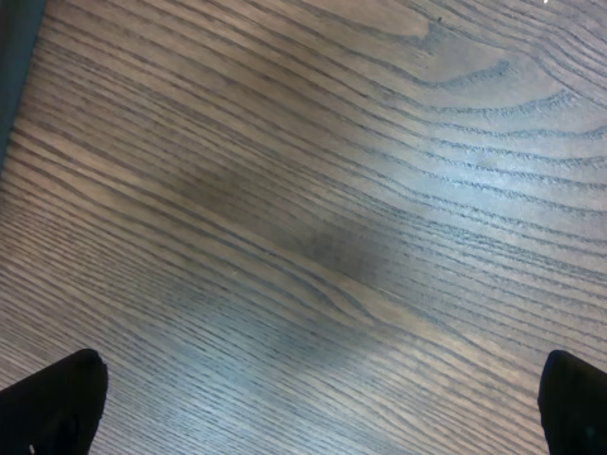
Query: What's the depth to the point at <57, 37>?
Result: 201 mm.
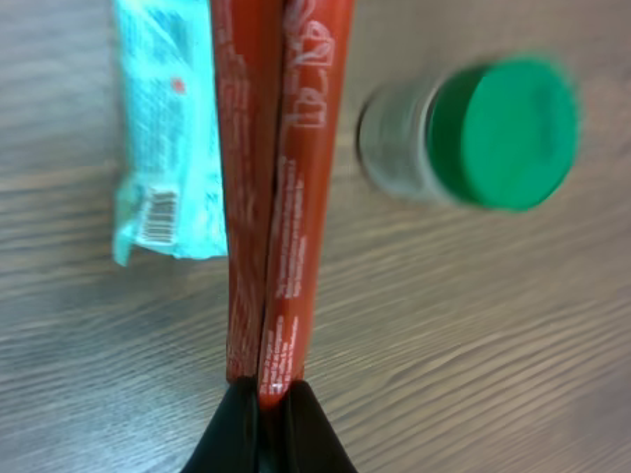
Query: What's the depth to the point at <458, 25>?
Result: 278 mm.
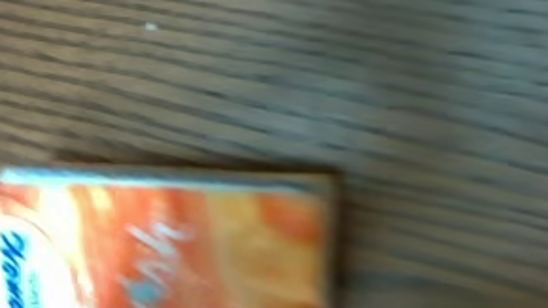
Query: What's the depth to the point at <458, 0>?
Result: 137 mm.
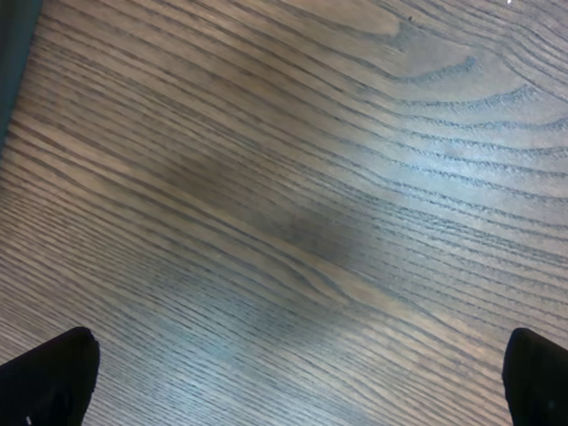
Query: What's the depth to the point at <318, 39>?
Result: 189 mm.
